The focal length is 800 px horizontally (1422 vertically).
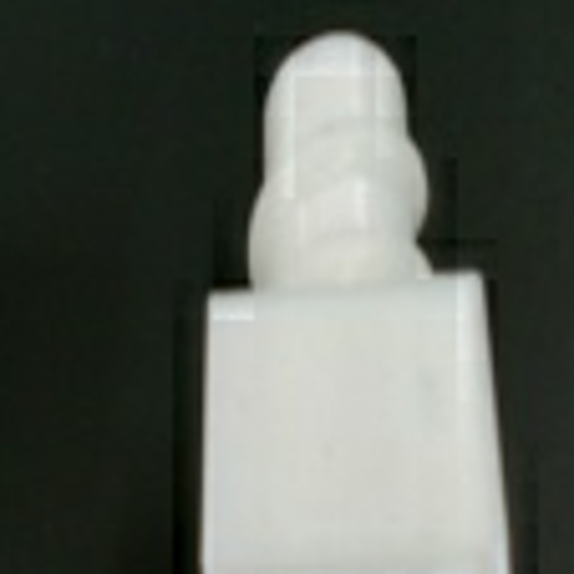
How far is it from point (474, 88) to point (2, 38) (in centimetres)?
8.2

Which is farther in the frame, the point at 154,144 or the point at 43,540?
the point at 154,144

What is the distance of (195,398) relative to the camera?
0.119 metres

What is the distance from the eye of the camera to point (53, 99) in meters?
0.139

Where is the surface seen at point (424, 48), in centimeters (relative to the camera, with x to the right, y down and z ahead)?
(2.3, -2.3, 13.6)

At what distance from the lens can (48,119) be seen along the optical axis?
0.138m

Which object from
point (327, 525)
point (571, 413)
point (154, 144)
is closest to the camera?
point (327, 525)

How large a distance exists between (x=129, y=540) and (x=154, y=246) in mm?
28

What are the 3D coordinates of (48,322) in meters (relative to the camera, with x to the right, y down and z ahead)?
(-0.037, 0.003, 0.125)

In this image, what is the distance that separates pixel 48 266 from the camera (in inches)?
5.06

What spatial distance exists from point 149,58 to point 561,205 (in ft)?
0.229

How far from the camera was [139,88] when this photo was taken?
0.138 metres

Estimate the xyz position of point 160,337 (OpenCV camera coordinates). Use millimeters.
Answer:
(-19, 4, 123)

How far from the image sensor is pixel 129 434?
11.8 centimetres

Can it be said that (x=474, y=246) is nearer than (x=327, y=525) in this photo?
No

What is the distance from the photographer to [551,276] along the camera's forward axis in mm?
121

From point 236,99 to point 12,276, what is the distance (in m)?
0.040

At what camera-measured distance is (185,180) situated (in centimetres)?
13.2

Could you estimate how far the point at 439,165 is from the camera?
0.422ft

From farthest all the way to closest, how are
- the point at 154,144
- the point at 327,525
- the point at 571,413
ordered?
the point at 154,144 > the point at 571,413 > the point at 327,525
